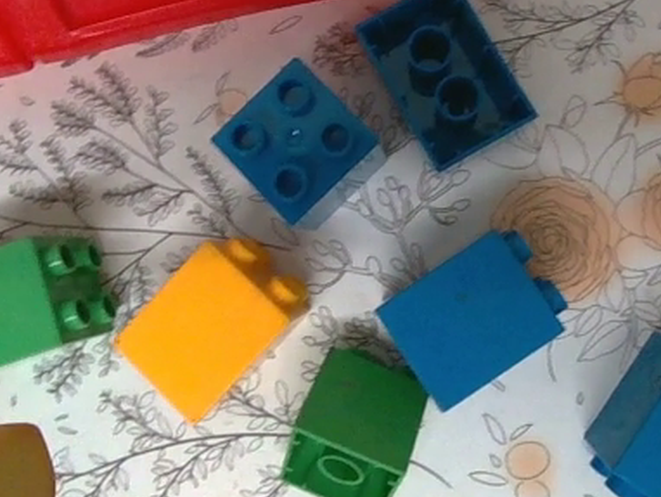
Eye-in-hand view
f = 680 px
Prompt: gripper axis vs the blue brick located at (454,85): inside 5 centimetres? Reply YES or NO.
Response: YES

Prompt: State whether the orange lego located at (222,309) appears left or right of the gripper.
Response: left

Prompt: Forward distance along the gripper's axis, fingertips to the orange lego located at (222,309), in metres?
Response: 0.080 metres

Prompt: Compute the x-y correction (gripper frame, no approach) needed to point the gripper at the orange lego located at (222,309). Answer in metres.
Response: left by 0.040 metres, down by 0.030 metres

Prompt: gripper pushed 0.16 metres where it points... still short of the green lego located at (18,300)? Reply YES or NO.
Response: NO

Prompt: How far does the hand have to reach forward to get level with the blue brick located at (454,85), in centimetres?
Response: 11.8 centimetres

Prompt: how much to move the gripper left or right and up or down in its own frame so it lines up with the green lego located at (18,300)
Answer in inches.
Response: left by 3.8 inches, down by 1.2 inches

